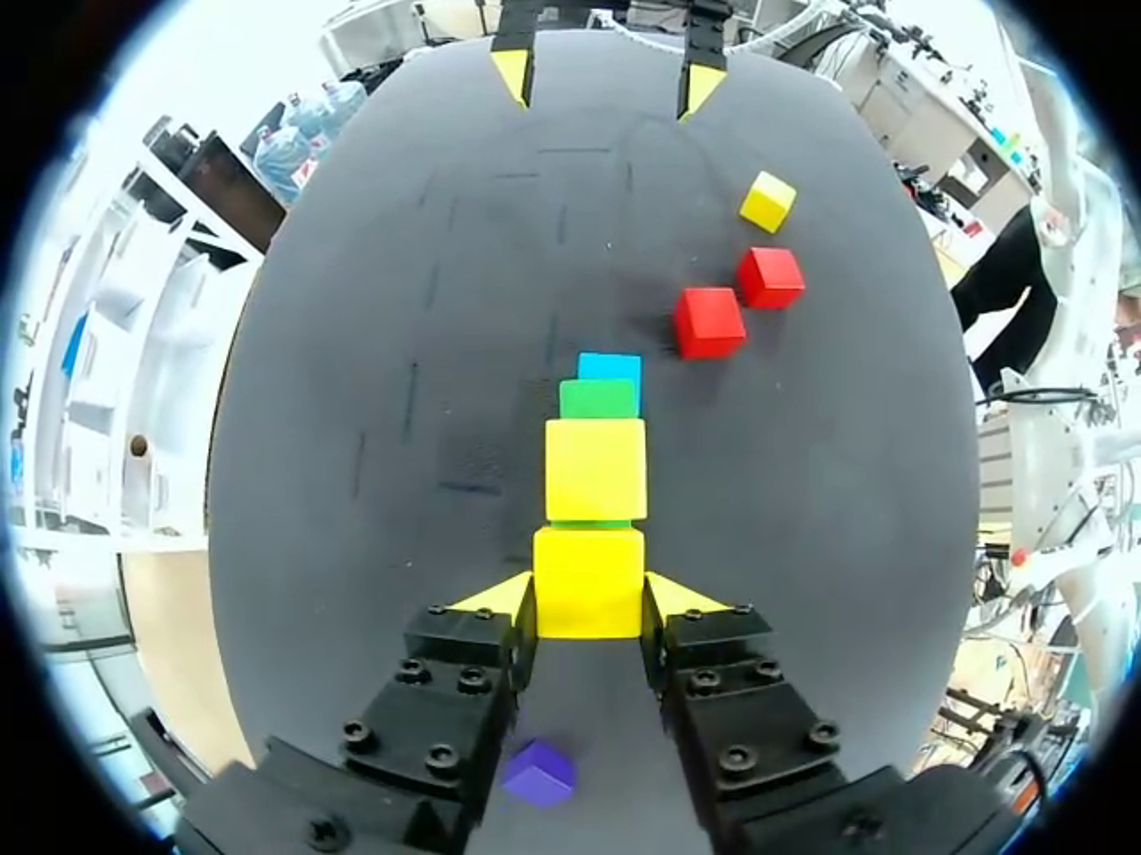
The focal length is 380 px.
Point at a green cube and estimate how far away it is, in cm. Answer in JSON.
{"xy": [583, 399], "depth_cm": 14.8}
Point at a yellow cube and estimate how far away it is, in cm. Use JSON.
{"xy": [589, 569], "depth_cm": 10.7}
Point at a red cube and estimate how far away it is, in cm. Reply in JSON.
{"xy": [771, 280], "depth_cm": 19.0}
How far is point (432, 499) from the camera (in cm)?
20.1
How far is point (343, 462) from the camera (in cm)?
20.4
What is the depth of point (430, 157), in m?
0.249
